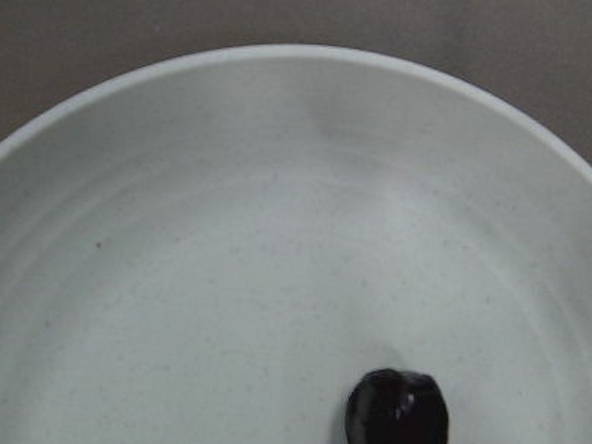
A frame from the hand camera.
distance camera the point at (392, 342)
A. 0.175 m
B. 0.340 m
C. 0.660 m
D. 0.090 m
A
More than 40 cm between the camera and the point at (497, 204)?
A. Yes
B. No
B
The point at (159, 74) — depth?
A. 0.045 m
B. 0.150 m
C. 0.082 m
B
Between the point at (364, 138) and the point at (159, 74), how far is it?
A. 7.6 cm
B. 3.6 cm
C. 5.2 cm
C
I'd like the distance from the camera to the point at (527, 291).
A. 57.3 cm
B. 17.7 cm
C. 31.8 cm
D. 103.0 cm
B
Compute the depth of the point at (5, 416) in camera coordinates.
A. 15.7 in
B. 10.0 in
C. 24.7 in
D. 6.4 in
D
